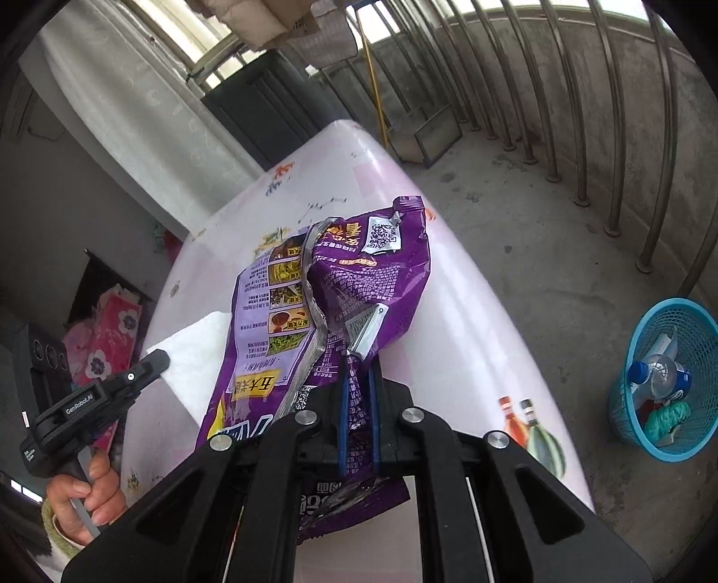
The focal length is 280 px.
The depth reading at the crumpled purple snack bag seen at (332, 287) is one hundred thirty-nine millimetres.
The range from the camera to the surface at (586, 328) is four hundred sixty millimetres.
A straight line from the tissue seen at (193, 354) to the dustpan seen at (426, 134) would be one thousand two hundred seven millimetres long.
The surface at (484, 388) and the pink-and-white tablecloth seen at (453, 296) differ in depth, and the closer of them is the surface at (484, 388).
